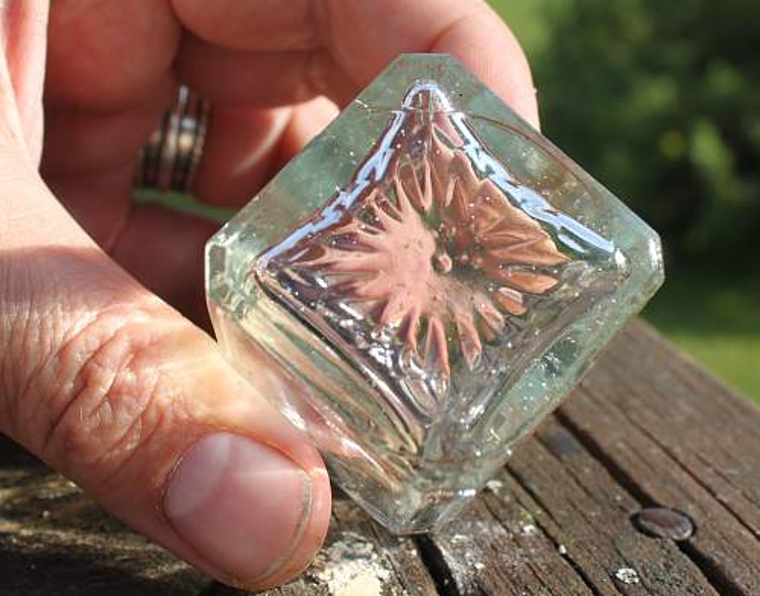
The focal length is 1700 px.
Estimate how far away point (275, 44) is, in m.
0.24
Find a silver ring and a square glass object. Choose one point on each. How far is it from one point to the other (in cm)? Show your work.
Silver ring: at (175, 145), depth ≈ 27.5 cm
Square glass object: at (426, 288), depth ≈ 16.6 cm
Offset across the image ≈ 4.5 cm
Depth offset = 27.5 − 16.6 = 10.9 cm
Distance = √(offset across the image² + depth offset²) = √(4.5² + 10.9²) = 11.8 cm
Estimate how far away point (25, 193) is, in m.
0.18
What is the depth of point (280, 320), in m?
0.17
